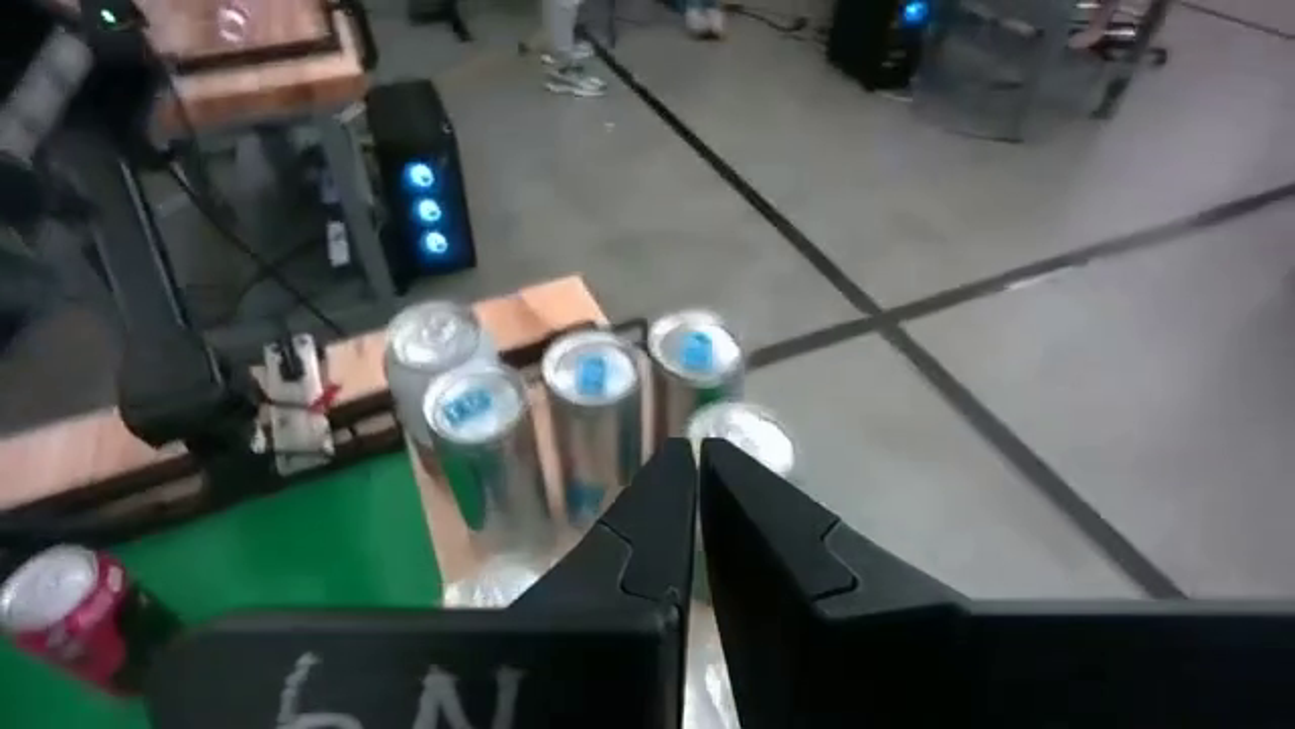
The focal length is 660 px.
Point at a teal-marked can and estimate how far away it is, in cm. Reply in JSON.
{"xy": [474, 403], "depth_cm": 31.5}
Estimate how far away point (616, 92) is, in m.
3.121
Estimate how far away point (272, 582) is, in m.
0.543
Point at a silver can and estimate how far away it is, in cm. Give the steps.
Pixel: (591, 363)
Endpoints: (554, 433), (640, 419)
Span in the image = sqrt((640 - 554)^2 + (433 - 419)^2) = 87 px
Real span: about 4.7 cm
Depth = focal length * real span / span in the image = 660 * 4.7 / 87 = 35.7 cm
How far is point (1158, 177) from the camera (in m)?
2.506
